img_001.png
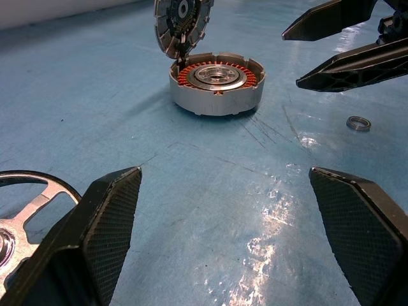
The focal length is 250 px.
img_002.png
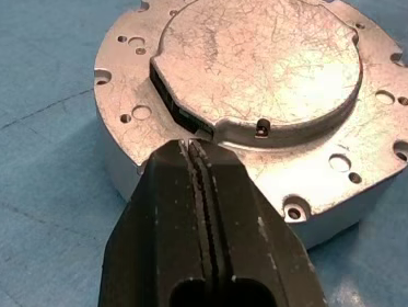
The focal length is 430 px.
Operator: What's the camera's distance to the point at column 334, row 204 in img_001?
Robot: 0.087 m
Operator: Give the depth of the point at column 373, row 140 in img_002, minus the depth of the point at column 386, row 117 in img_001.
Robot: -0.121 m
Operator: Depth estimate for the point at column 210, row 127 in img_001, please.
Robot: 0.225 m
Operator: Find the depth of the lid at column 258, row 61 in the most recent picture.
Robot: 0.126 m
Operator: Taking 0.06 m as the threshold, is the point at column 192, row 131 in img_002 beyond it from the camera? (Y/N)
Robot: Y
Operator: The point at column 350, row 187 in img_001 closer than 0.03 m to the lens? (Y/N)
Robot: N
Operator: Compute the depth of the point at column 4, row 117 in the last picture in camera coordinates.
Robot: 0.151 m
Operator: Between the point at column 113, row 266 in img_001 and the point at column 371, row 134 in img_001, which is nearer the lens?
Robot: the point at column 113, row 266 in img_001
